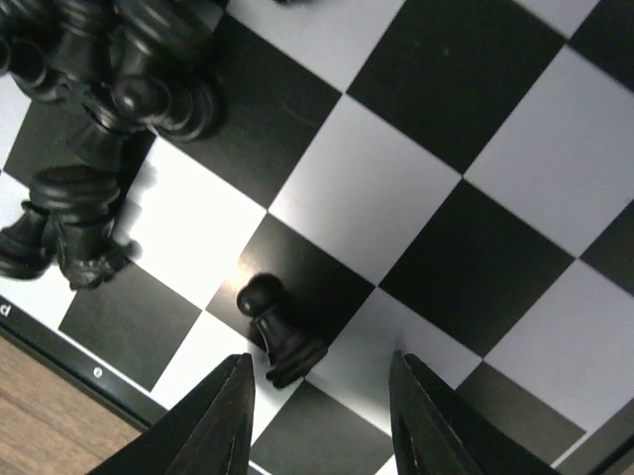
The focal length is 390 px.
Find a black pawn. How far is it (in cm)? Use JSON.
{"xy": [25, 259], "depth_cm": 9.1}
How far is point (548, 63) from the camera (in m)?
0.077
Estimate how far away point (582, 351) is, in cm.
9.0
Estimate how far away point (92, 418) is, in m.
0.133
